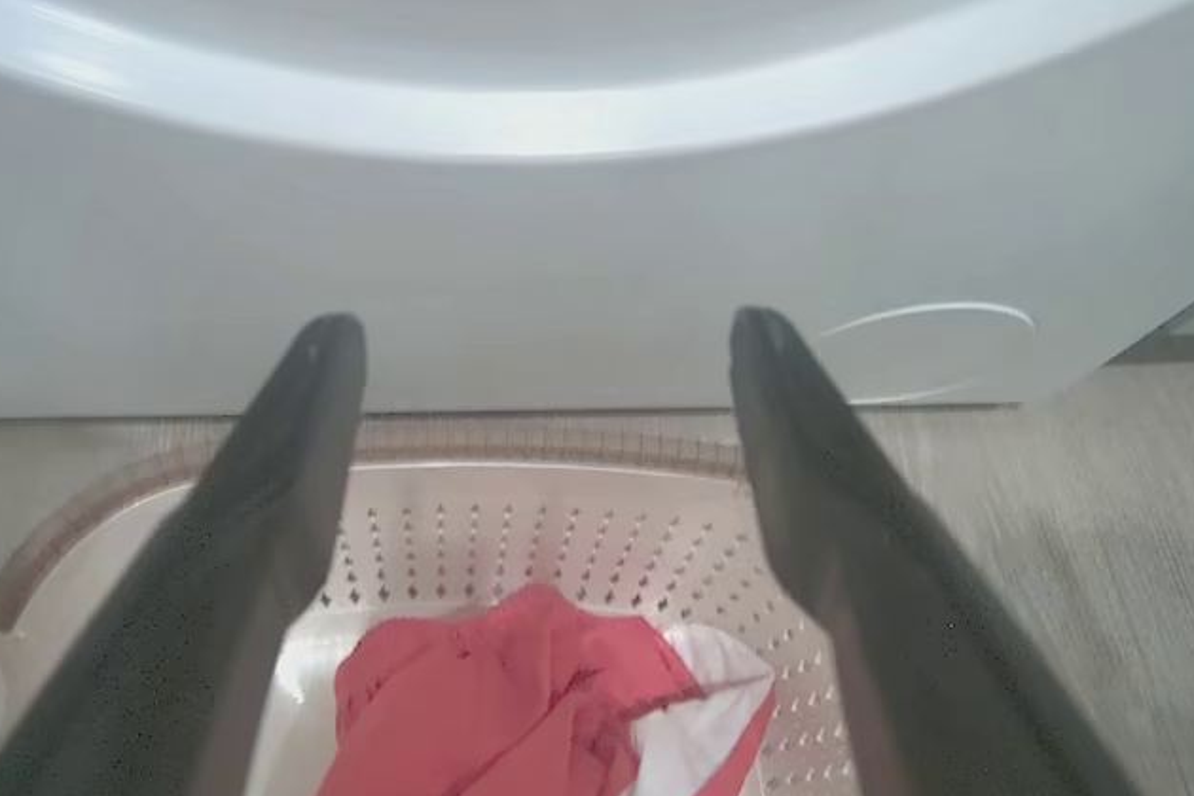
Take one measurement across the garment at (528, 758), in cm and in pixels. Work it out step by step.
Physical size ≈ 15.8 cm
Endpoints: (332, 758), (759, 758)
Apparent size = 759 - 332 = 427 px
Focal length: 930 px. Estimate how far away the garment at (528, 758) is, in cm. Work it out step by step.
Distance = focal length * physical size / apparent size = 930 * 15.8 / 427 = 34.4 cm
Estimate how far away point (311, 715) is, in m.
0.41
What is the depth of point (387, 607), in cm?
42.5
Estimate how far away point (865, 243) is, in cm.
34.7
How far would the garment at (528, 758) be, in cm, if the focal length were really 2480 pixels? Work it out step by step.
Distance = focal length * physical size / apparent size = 2480 * 15.8 / 427 = 91.8 cm
